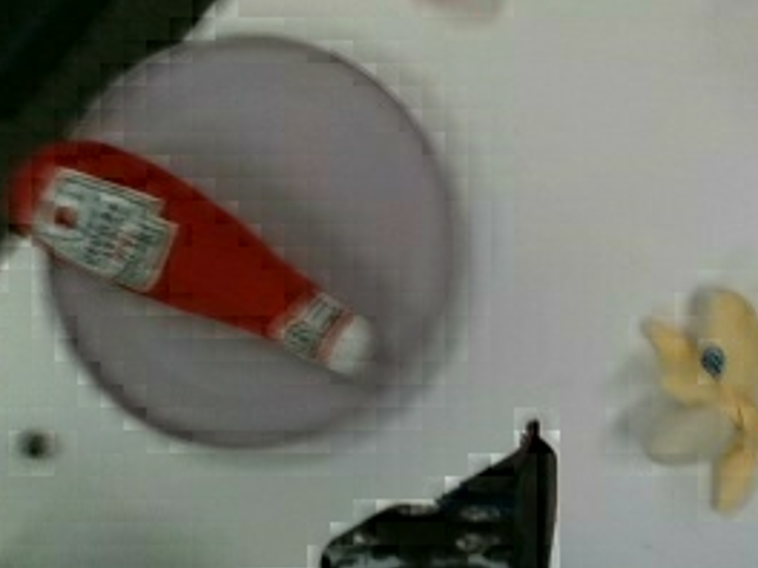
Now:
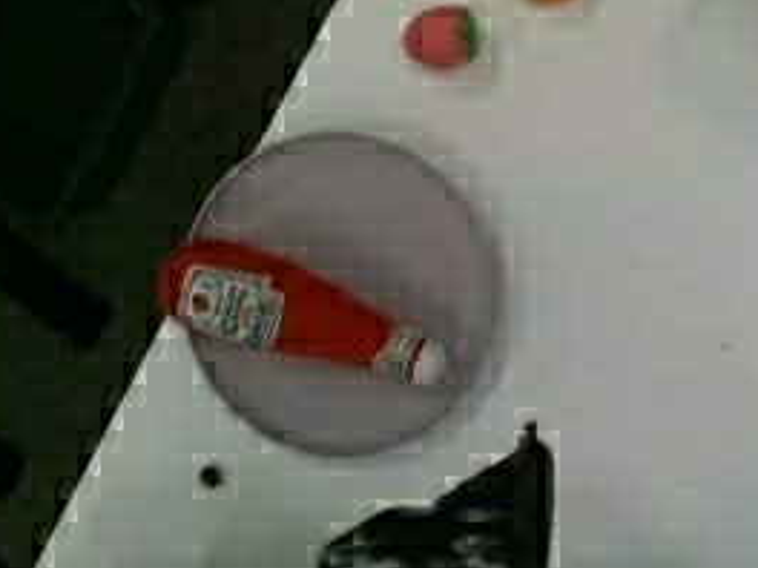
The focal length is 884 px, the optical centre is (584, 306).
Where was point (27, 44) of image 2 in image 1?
out of view
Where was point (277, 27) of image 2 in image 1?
out of view
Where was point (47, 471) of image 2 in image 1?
out of view
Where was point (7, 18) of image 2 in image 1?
out of view
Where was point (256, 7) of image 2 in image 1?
out of view
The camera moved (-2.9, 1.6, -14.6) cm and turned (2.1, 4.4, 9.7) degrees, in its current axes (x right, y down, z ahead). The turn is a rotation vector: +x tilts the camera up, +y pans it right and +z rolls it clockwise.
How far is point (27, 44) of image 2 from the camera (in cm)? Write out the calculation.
Match in image 1: out of view, so can't triangulate
Depth by eye ≈ 127.6 cm
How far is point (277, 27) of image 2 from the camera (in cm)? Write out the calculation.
Match in image 1: out of view, so can't triangulate
Depth by eye ≈ 135.2 cm
